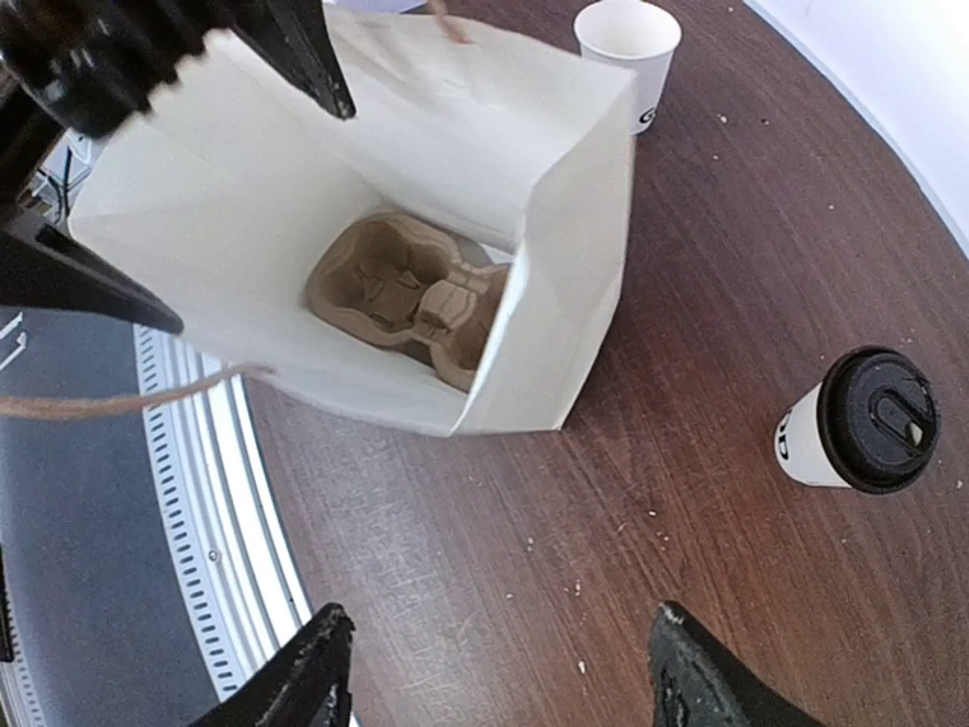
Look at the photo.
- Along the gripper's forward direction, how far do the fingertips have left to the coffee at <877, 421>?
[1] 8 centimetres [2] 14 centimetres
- 2
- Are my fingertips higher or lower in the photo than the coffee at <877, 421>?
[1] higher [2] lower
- 2
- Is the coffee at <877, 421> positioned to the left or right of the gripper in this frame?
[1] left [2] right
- 2
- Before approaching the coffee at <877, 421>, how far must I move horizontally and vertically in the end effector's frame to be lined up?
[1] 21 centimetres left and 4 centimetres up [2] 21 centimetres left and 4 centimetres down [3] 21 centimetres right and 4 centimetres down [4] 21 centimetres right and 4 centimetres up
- 3
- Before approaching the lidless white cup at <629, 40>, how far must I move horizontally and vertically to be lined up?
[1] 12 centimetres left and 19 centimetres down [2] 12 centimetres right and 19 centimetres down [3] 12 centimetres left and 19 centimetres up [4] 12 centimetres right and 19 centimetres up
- 4
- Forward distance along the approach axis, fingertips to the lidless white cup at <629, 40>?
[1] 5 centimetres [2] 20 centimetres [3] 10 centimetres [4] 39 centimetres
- 4
